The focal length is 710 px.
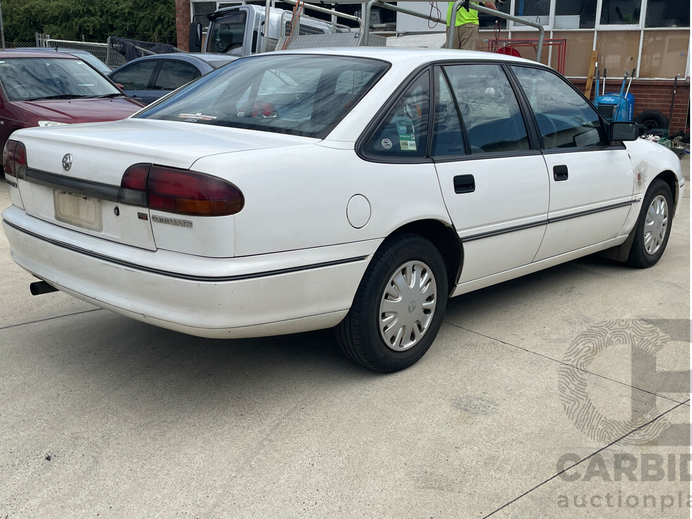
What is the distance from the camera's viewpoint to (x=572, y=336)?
405cm

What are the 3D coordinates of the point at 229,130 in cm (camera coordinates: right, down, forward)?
(-54, -60, 328)

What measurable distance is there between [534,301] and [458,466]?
2.17 meters

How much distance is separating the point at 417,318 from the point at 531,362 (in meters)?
0.68

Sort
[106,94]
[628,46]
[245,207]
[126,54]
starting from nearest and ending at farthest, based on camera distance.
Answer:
[245,207], [106,94], [628,46], [126,54]

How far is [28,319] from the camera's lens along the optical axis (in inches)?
163

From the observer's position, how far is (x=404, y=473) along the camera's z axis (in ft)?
8.79

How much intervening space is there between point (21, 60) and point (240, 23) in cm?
342

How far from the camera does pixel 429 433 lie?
2.97 meters

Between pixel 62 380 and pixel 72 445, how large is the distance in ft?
2.07

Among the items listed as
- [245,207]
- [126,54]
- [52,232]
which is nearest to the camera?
[245,207]

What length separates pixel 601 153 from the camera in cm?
464

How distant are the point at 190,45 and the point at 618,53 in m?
8.40

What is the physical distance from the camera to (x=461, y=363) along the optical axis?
3658mm

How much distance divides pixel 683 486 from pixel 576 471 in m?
0.40

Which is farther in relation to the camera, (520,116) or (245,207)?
(520,116)

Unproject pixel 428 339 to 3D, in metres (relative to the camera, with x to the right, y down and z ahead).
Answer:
(0.42, 0.41, 3.63)

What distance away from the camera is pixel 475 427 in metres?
3.03

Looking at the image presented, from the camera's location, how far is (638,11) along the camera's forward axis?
45.2 feet

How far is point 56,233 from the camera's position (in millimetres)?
3198

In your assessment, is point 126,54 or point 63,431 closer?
point 63,431

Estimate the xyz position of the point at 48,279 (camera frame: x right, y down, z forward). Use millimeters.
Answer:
(-1375, 93, 3262)

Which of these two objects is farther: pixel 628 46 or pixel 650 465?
pixel 628 46
